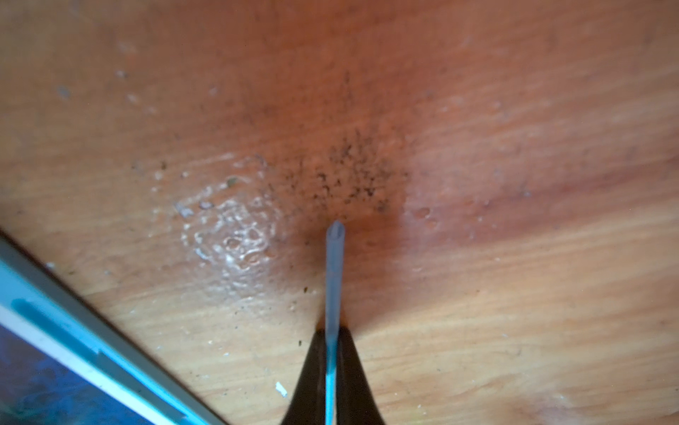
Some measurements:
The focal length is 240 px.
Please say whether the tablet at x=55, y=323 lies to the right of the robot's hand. No
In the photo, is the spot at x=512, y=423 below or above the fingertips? Below
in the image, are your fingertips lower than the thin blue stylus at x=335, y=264 Yes
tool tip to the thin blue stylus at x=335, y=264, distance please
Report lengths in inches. 1.6 in
